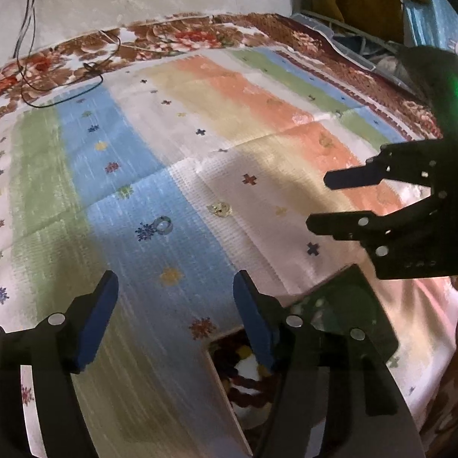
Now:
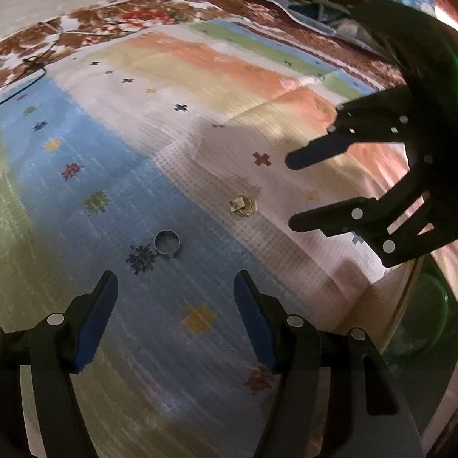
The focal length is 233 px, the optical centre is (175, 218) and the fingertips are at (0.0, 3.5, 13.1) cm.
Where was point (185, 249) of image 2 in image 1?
[174, 231]
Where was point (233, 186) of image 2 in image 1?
[219, 195]
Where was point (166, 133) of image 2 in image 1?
[182, 152]
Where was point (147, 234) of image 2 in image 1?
[153, 217]
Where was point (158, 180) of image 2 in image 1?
[168, 184]
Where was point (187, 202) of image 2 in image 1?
[184, 201]
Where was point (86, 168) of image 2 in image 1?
[122, 168]
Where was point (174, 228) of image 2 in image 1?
[171, 216]
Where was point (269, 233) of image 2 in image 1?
[235, 231]
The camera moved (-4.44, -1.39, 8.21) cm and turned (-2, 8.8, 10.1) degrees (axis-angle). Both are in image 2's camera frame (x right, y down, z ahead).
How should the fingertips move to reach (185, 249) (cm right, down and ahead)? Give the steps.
In image 1: (174, 231)
Lens distortion: small
Corrected for the turn = (174, 231) rotated by (2, -8.8, -10.1) degrees = (140, 226)
Disparity in x = 140 − 185 = -45 px
Pixels from centre = 140 − 175 = -35 px
Depth = (focal length × move right − pixels from centre × move ahead) / disparity = (233 × (-4.44) − (-35) × 8.21) / (-45) = (-1034.52 − (-287.35)) / (-45) = -747.17 / (-45) = 16.6 cm
Right of the camera = (x − centre x) × depth / focal length = (185 − 175) × 16.6 / 233 = 0.7 cm
Down from the camera = (y − centre y) × depth / focal length = (249 − 218) × 16.6 / 233 = 2.2 cm
From the fingertips = (right, down, depth) − fingertips = (0.7, 2.2, 16.6) − (0.0, 3.5, 13.1) = (0.7, -1.3, 3.5) cm
Between the fingers? no
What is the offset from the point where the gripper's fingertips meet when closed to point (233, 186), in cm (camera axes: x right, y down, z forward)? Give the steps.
In image 1: (219, 195)
Lens distortion: small
Corrected for the turn = (219, 195) rotated by (2, -8.8, -10.1) degrees = (178, 183)
Disparity in x = 178 − 233 = -55 px
Pixels from centre = 178 − 175 = 3 px
Depth = (focal length × move right − pixels from centre × move ahead) / disparity = (233 × (-4.44) − 3 × 8.21) / (-55) = (-1034.52 − 24.63) / (-55) = -1059.15 / (-55) = 19.3 cm
Right of the camera ≈ 5.0 cm
Down from the camera ≈ -2.7 cm
From the fingertips = (right, down, depth) − fingertips = (5.0, -2.7, 19.3) − (0.0, 3.5, 13.1) = (5.0, -6.2, 6.2) cm
Between the fingers? no
